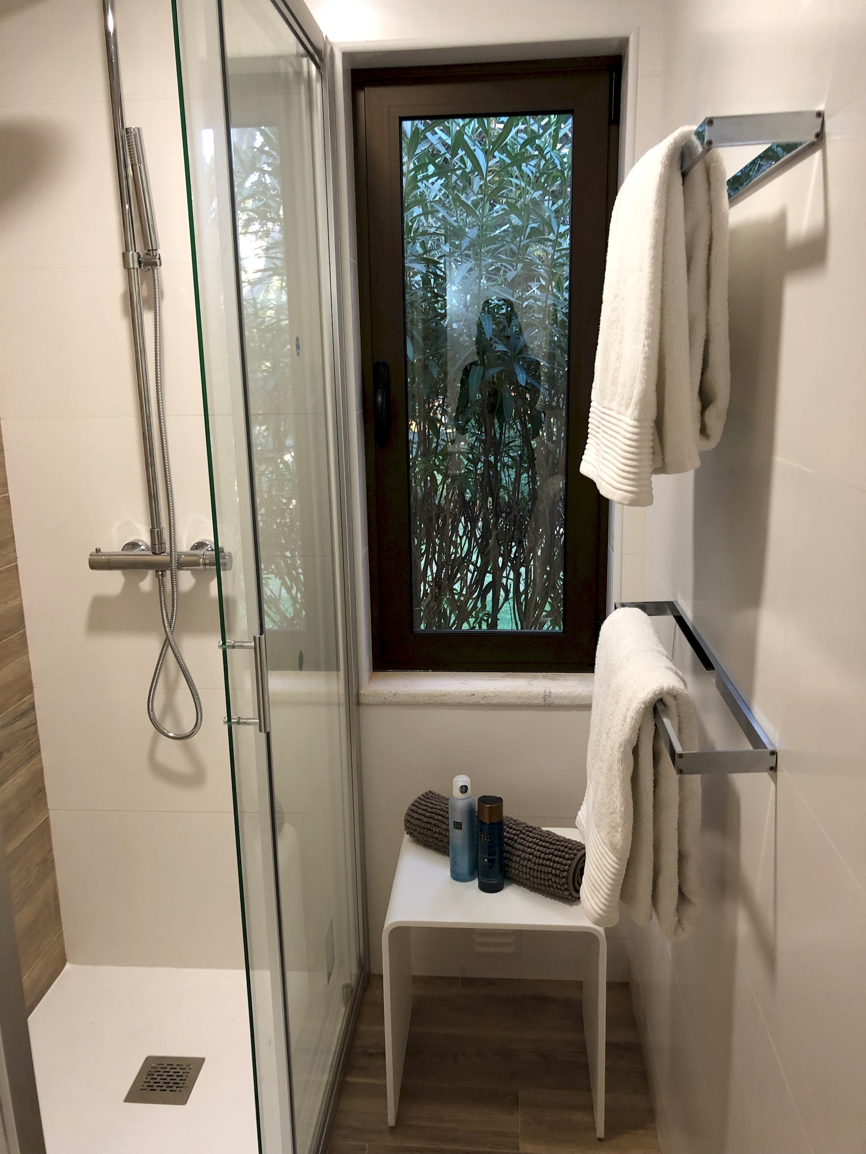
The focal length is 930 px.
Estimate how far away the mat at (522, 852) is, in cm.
181.0
